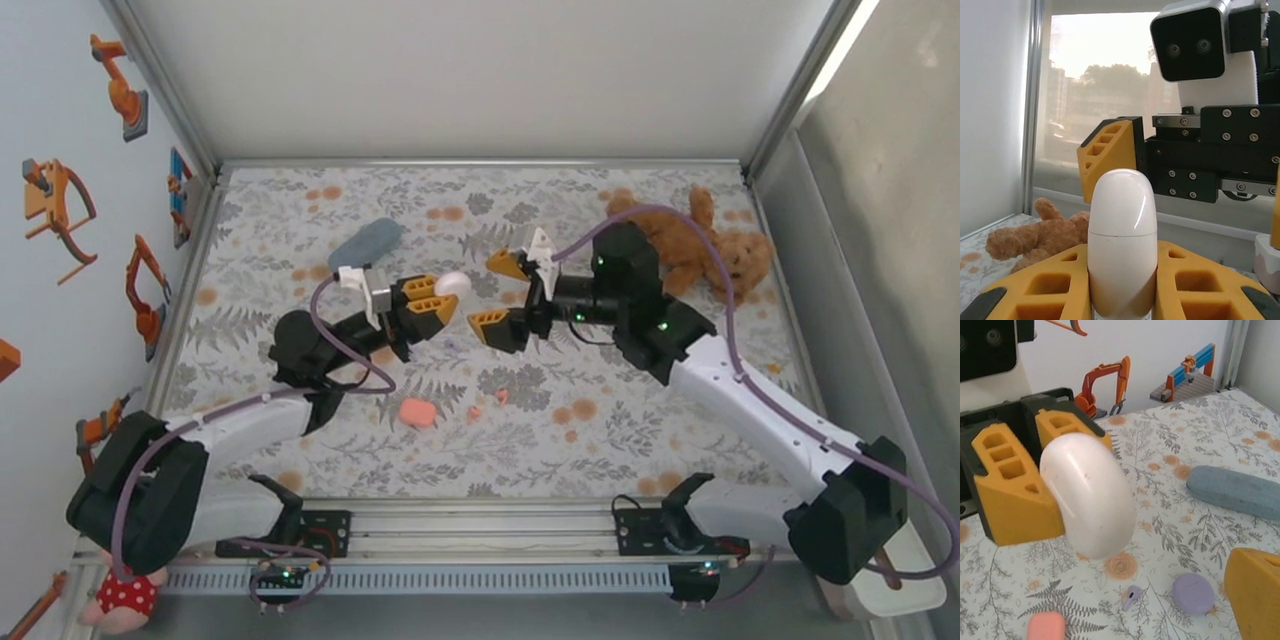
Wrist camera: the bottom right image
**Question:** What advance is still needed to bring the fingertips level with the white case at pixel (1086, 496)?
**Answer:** 1.5 cm.

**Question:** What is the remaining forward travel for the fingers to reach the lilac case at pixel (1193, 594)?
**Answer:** 18.4 cm.

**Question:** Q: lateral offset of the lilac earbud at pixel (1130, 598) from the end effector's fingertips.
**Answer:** 5.9 cm to the right.

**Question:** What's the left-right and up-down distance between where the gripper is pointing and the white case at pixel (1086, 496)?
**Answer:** 0.1 cm to the right; 1.5 cm up.

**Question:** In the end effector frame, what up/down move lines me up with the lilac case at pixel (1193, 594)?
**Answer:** 24.2 cm down.

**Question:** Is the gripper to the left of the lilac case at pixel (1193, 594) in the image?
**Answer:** Yes.

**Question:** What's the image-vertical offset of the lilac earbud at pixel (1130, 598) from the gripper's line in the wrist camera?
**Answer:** 25.9 cm down.

